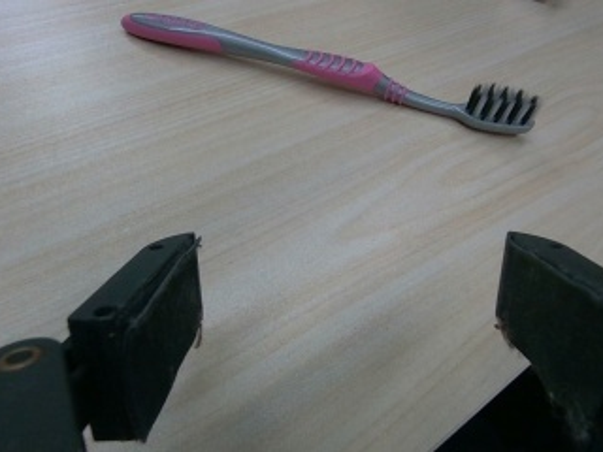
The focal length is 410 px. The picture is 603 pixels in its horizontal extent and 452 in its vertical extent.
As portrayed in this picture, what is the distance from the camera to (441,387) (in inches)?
4.63

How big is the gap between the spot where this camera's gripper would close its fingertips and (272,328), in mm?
33

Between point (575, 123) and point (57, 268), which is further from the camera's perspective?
point (575, 123)

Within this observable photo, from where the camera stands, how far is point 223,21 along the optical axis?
20.0 centimetres

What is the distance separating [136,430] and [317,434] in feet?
0.18

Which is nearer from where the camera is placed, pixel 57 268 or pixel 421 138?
pixel 57 268

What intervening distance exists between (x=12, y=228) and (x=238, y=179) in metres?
0.07

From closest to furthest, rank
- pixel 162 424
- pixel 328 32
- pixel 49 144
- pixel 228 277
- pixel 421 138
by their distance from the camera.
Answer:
pixel 162 424 → pixel 228 277 → pixel 49 144 → pixel 421 138 → pixel 328 32

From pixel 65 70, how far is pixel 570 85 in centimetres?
23.9

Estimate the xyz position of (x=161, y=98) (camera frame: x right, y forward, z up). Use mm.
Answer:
(-56, 167, 51)

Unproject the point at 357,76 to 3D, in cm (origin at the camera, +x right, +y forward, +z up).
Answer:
(2.4, 17.4, 6.4)

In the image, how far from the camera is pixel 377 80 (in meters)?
0.17

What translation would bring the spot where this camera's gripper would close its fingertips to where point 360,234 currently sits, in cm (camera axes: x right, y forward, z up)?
(0.6, 3.0, 0.5)

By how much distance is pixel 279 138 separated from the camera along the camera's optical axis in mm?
163

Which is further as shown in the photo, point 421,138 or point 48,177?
point 421,138

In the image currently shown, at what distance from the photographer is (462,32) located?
22.0 cm

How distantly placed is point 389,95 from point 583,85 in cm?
11.5

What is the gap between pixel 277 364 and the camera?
0.380 feet

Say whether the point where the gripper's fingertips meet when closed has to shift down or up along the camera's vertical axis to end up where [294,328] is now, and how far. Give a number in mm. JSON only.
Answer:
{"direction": "down", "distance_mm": 23}

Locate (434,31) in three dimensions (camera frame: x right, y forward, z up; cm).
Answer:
(7.2, 21.8, 10.6)

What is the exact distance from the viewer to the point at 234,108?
16.9 cm

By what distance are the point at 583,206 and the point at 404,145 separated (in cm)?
7.7

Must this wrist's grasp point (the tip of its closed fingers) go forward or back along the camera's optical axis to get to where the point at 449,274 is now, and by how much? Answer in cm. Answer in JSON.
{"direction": "forward", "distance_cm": 2.5}

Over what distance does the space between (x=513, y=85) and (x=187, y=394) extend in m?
0.20

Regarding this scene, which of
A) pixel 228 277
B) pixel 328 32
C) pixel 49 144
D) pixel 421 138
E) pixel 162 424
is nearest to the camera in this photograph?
pixel 162 424

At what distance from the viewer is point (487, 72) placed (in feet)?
0.67

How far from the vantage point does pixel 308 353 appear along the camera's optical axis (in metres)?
0.12
